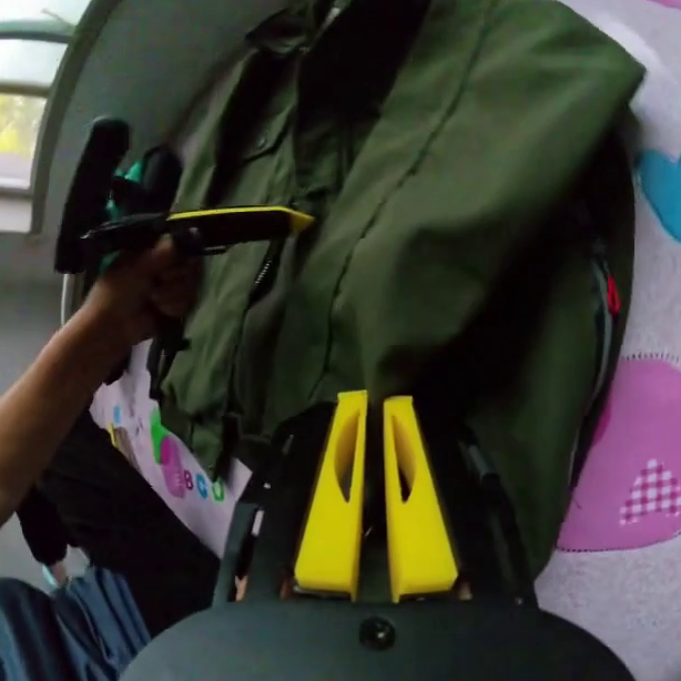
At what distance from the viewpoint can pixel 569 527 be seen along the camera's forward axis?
140 millimetres

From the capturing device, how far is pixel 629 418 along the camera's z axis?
0.432 ft

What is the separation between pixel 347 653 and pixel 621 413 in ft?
0.658

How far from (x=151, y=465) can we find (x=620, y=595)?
2.571 feet

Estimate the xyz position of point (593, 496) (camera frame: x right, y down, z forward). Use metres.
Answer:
(0.159, 0.094, 0.135)

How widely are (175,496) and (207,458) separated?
0.227 m

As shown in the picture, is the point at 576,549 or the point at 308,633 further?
the point at 576,549

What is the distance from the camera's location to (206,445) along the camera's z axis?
0.368m

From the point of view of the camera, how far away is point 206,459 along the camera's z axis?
1.201 ft

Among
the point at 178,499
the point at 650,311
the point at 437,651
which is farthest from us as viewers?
the point at 178,499

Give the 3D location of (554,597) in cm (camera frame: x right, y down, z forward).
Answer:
(14.5, 17.4, 13.1)

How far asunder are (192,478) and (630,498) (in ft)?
1.798

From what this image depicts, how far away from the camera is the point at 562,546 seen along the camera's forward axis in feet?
0.456

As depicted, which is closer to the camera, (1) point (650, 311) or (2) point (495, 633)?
(2) point (495, 633)

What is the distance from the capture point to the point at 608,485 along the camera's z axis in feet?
0.430

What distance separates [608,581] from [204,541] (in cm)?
52.9

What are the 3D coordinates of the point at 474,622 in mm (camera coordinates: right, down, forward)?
(22, 47, 35)

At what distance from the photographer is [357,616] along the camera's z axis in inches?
1.53

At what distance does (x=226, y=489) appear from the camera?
0.369 meters

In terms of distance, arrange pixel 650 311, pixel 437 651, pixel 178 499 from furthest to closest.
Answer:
pixel 178 499 → pixel 650 311 → pixel 437 651

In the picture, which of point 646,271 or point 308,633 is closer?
point 308,633

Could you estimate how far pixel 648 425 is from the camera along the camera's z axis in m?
0.123

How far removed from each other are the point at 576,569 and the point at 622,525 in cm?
4.5
